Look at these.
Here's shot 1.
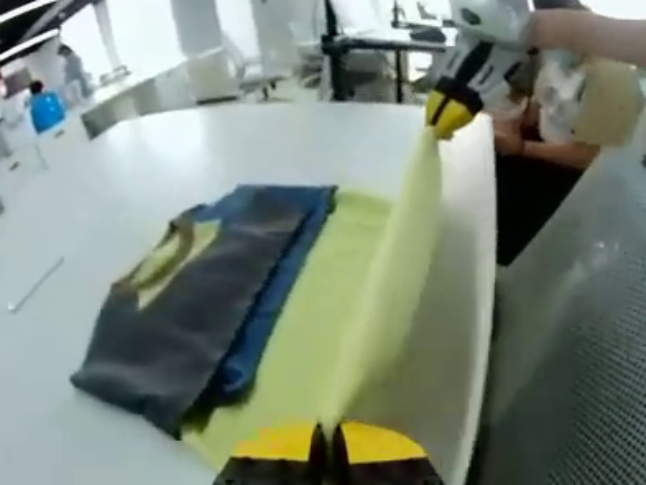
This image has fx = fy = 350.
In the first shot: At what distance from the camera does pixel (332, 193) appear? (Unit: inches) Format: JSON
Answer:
{"result_in": 17.1}
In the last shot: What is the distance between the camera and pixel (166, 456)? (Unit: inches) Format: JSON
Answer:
{"result_in": 8.2}
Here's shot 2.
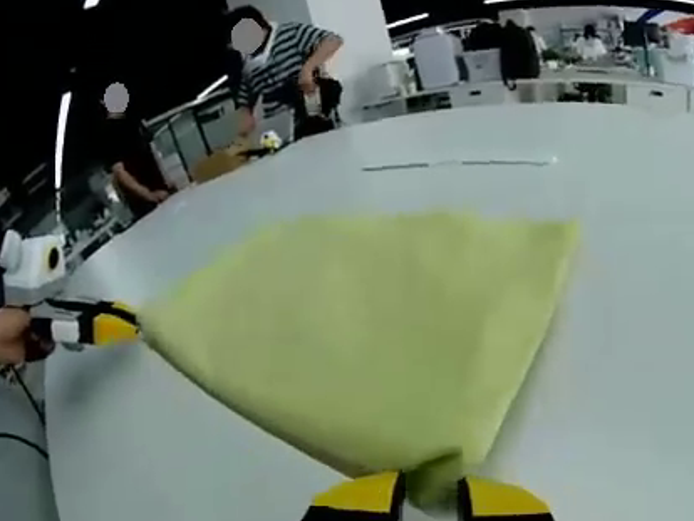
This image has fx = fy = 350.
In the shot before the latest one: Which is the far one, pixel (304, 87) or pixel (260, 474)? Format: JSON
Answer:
{"result": "pixel (304, 87)"}
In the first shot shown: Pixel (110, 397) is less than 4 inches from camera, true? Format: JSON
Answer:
{"result": false}
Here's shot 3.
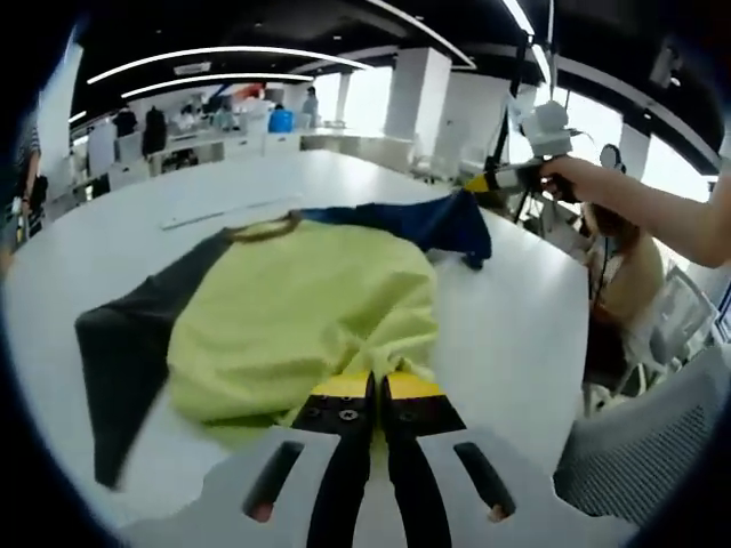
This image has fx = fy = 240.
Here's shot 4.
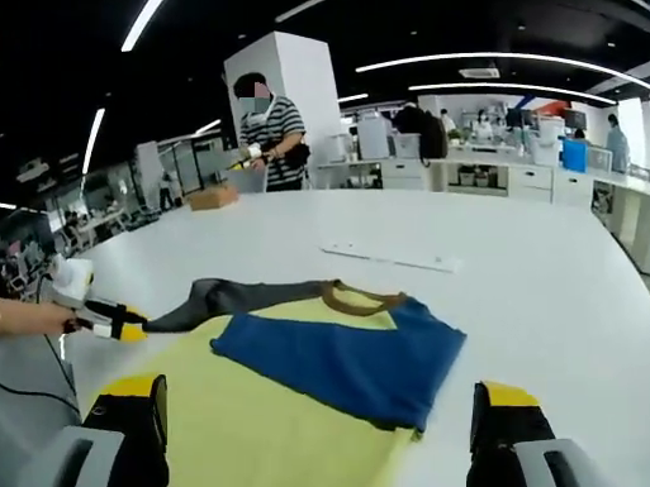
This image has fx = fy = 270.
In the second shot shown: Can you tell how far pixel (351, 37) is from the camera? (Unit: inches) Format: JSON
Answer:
{"result_in": 107.3}
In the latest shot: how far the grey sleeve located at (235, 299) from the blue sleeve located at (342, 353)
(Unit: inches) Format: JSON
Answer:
{"result_in": 9.4}
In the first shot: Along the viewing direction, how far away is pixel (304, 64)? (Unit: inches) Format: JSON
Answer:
{"result_in": 93.6}
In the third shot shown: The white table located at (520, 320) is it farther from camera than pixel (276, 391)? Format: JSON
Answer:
{"result": true}
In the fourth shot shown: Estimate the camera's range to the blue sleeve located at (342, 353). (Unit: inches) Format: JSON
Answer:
{"result_in": 11.8}
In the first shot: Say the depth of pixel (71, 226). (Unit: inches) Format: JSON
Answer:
{"result_in": 20.0}
